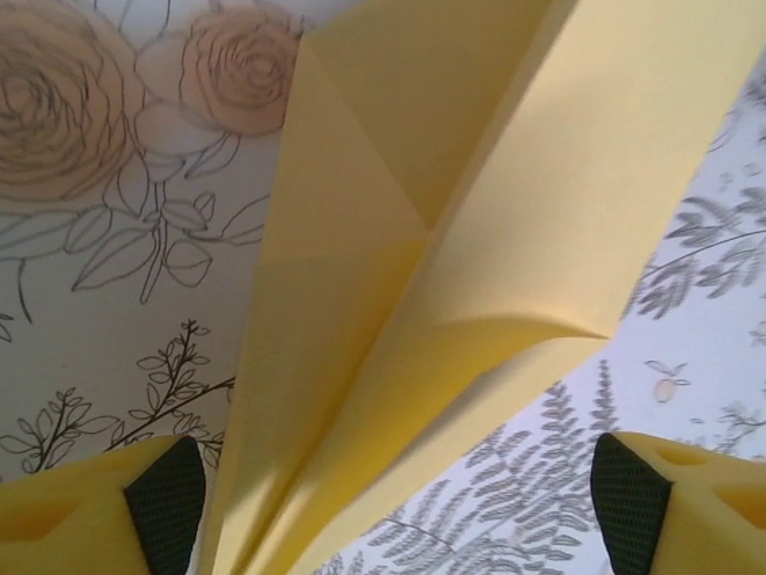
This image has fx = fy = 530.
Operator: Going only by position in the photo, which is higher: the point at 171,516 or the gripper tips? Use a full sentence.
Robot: In the photo, the gripper tips appear higher than the point at 171,516.
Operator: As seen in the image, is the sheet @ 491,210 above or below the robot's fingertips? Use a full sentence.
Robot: In the image, the sheet @ 491,210 is above the robot's fingertips.
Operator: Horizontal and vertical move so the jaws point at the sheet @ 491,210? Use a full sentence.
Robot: For a straight-on approach to the sheet @ 491,210, shift the end effector 1.9 centimeters right and 3.5 centimeters up.
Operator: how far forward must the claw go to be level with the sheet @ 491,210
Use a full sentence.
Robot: Along the tool axis, the sheet @ 491,210 sits beyond the tool tip by 3.1 centimeters.
